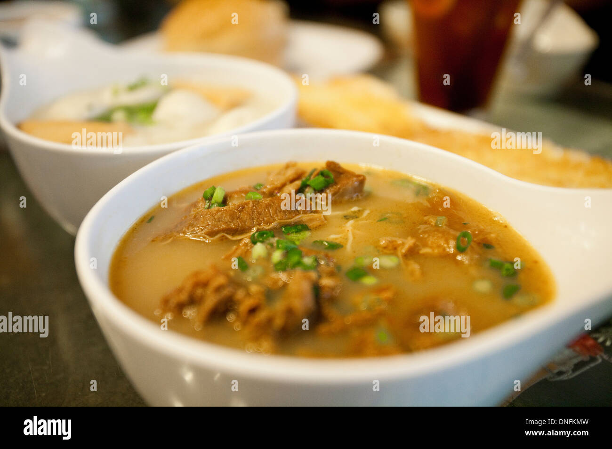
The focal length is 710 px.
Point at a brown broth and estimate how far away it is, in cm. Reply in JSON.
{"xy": [366, 227], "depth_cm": 24.9}
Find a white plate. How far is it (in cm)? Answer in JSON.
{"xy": [308, 49], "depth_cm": 48.7}
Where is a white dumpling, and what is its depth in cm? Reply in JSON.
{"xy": [184, 109], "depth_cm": 33.0}
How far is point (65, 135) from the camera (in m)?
0.304
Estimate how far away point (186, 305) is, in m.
0.218
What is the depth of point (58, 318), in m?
0.273
